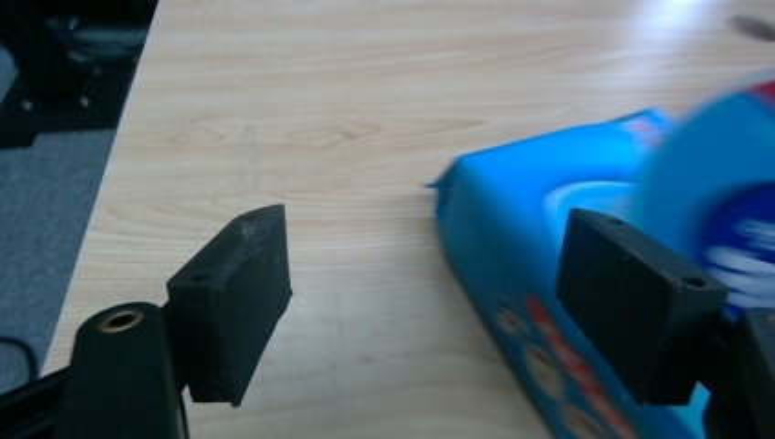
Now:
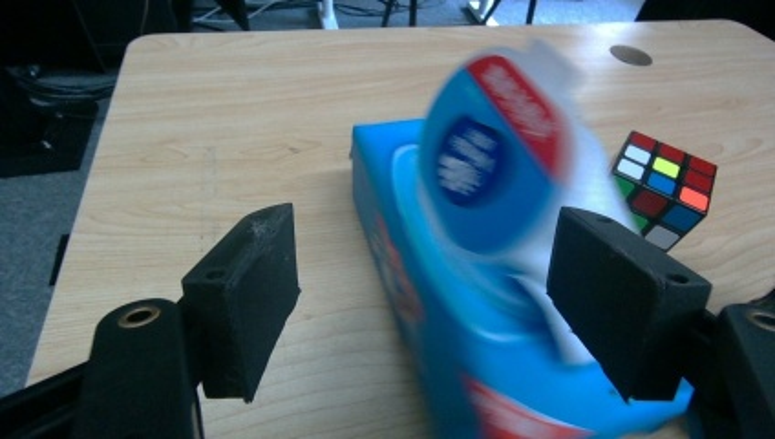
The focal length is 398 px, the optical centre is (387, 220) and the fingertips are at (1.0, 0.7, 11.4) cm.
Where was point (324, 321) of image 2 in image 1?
[388, 366]
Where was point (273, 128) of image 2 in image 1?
[324, 107]
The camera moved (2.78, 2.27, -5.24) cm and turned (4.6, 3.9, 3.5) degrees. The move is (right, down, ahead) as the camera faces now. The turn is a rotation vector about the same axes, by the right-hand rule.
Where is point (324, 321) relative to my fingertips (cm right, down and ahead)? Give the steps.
Same point in image 1: (388, 366)
Lens distortion: small
Without the rotation = (388, 366) rotated by (-4.6, -3.9, -3.5) degrees = (371, 404)
Parallax in y = 404 − 321 = 83 px
Pixels from centre = 404 − 220 = 184 px
Depth = (focal length × move down − pixels from centre × move ahead) ÷ parallax = (398 × 2.27 − 184 × (-5.24)) ÷ 83 = (903.46 − (-964.16)) ÷ 83 = 1867.62 ÷ 83 = 22.5 cm
Right of the camera = (x − centre x) × depth ÷ focal length = (324 − 387) × 22.5 ÷ 398 = -3.6 cm
Down from the camera = (y − centre y) × depth ÷ focal length = (321 − 220) × 22.5 ÷ 398 = 5.7 cm
From the fingertips = (right, down, depth) − fingertips = (-3.6, 5.7, 22.5) − (1.0, 0.7, 11.4) = (-4.6, 5.0, 11.1) cm
If I closed now, would that point be between the fingertips? no
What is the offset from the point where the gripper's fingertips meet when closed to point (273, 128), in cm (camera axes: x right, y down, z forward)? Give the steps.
Same point in image 1: (324, 107)
Lens distortion: small
Without the rotation = (324, 107) rotated by (-4.6, -3.9, -3.5) degrees = (292, 144)
Parallax in x = 292 − 273 = 19 px
Pixels from centre = 292 − 387 = -95 px
Depth = (focal length × move right − pixels from centre × move ahead) ÷ parallax = (398 × 2.78 − (-95) × (-5.24)) ÷ 19 = (1106.44 − 497.8) ÷ 19 = 608.64 ÷ 19 = 32.0 cm
Right of the camera = (x − centre x) × depth ÷ focal length = (273 − 387) × 32.0 ÷ 398 = -9.2 cm
Down from the camera = (y − centre y) × depth ÷ focal length = (128 − 220) × 32.0 ÷ 398 = -7.4 cm
From the fingertips = (right, down, depth) − fingertips = (-9.2, -7.4, 32.0) − (1.0, 0.7, 11.4) = (-10.2, -8.1, 20.6) cm
If I closed now, would that point be between the fingertips? no
